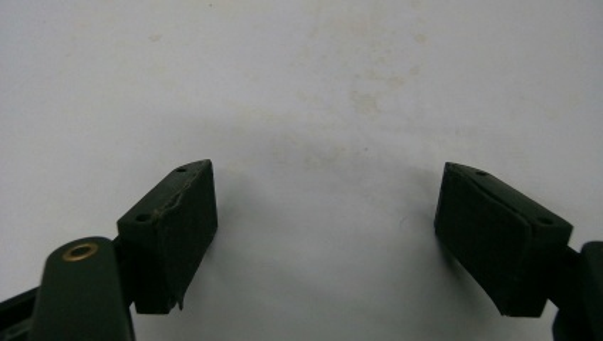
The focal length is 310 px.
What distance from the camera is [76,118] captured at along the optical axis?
0.405ft

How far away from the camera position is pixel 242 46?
14.4 cm

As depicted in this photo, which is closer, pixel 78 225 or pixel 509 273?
pixel 509 273

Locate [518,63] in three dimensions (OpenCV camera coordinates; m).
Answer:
(0.103, -0.051, 0.145)

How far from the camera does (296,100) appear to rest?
0.13 m

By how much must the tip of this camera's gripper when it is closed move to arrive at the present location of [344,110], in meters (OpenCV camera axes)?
(0.009, -0.032, 0.016)

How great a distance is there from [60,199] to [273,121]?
0.266 ft

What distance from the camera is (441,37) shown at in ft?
0.50

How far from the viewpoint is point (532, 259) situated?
0.203 ft

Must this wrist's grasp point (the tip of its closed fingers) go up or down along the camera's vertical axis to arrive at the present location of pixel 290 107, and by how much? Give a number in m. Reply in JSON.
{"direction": "up", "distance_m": 0.033}

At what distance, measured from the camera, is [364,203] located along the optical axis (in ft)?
0.36

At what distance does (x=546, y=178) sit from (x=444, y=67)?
0.06 m

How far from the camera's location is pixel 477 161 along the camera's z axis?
0.12 m

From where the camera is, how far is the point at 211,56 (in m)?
0.14

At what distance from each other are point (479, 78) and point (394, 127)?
5.2 cm

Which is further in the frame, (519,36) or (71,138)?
(519,36)

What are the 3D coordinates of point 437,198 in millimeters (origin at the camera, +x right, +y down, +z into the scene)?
(50, 10, 112)

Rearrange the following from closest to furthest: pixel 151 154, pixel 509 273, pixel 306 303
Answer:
1. pixel 509 273
2. pixel 306 303
3. pixel 151 154

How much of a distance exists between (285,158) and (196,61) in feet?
0.21

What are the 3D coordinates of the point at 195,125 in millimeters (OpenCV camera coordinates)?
(-42, -18, 123)

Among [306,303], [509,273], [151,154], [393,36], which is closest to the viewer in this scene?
[509,273]

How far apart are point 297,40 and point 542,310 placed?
134 millimetres

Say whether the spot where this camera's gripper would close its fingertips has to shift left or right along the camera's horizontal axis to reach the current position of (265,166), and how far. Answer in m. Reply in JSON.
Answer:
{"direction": "left", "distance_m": 0.022}

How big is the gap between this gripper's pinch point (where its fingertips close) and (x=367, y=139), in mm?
27

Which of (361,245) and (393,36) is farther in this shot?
(393,36)

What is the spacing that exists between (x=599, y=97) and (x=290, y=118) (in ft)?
0.45

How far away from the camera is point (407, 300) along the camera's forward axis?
9.6cm
